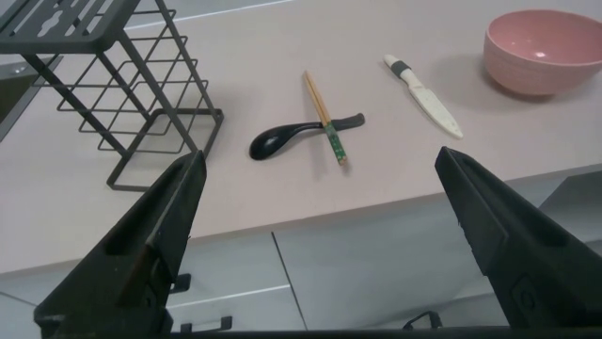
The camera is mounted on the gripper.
| point (528, 148) z distance from camera | 37.9 centimetres |
| sensor-to-point (170, 226) distance | 9.2 centimetres |
| depth order point (127, 167) vs point (310, 72) - farther | point (310, 72) |
| point (419, 61) observed depth | 52.2 centimetres |
| point (392, 102) ↔ point (419, 61) distance | 12.7 centimetres |
| viewer distance to point (395, 105) | 44.8 centimetres |
| est. distance point (170, 226) to point (127, 167) | 36.5 centimetres |
| point (310, 72) to point (395, 105) straight line | 15.9 centimetres |
